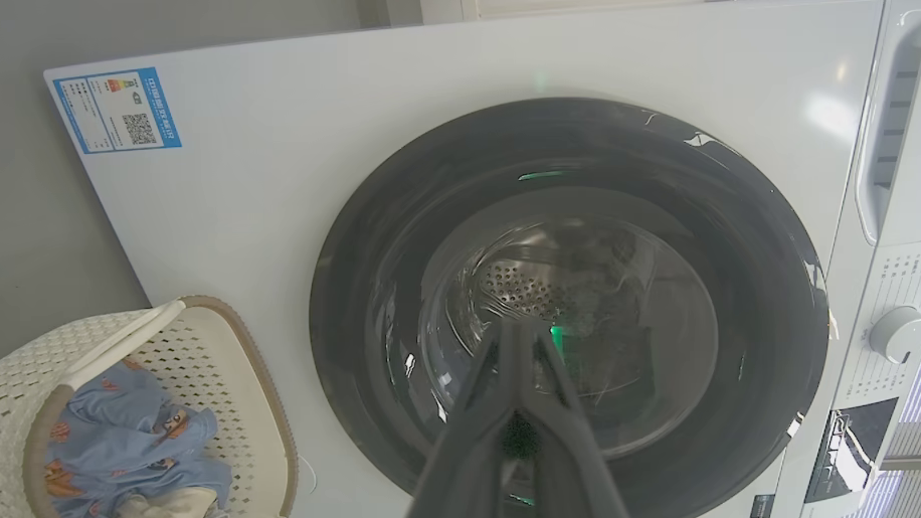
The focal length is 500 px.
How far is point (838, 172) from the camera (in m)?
0.430
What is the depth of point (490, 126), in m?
0.393
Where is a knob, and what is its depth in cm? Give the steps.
Location: (901, 334)
Opposite edges: (886, 357), (917, 309)
Size in pixels = √((917 − 886)² + (357 − 309)²) = 57 px
Real size ≈ 5.6 cm
Distance from the camera = focal length × real size ÷ size in pixels = 500 × 5.6 ÷ 57 = 49.1 cm
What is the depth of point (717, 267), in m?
0.456
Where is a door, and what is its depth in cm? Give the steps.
Location: (358, 293)
Opposite edges: (317, 263), (825, 351)
Size in pixels = √((825 − 317)² + (351 − 263)²) = 516 px
Real size ≈ 47.7 cm
Distance from the camera = focal length × real size ÷ size in pixels = 500 × 47.7 ÷ 516 = 46.2 cm
